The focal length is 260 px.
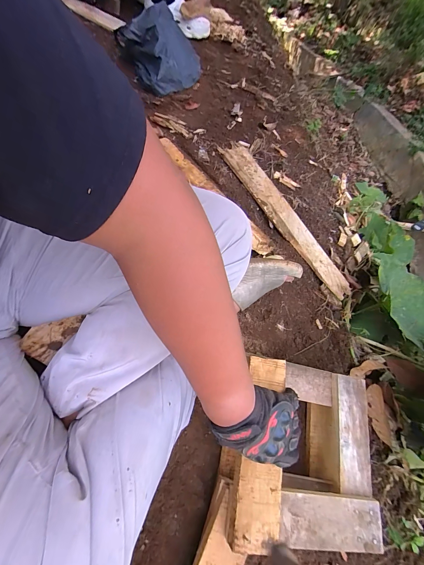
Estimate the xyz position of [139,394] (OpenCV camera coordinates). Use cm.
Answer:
(-9.6, 15.0, 34.4)

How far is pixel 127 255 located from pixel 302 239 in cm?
61.7

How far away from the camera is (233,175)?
2.456 ft

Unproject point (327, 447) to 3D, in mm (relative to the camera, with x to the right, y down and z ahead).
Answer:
(223, 317, 497)

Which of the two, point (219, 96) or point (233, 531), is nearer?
point (233, 531)

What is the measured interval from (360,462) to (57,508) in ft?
1.464

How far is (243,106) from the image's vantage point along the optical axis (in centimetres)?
98.2

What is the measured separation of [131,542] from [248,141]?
94.9 cm

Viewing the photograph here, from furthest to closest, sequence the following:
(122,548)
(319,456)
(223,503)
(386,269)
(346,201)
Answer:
(346,201) → (386,269) → (319,456) → (223,503) → (122,548)

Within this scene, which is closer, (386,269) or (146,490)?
(146,490)

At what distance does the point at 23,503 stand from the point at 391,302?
2.569 feet

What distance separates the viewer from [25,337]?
1.329 feet

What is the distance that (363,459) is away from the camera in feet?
1.431

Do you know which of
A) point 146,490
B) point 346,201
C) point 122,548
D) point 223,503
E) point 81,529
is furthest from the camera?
point 346,201

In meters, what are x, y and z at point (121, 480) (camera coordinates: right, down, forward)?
(-0.099, 0.218, 0.283)

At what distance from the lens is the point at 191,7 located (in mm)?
1010

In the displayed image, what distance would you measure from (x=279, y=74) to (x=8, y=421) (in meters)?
1.547

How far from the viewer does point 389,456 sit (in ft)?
1.883

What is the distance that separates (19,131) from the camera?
0.128 m

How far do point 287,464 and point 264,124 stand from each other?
101.2 centimetres

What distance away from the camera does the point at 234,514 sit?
334 mm

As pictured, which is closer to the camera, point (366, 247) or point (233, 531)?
point (233, 531)

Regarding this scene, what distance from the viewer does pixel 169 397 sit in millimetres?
366
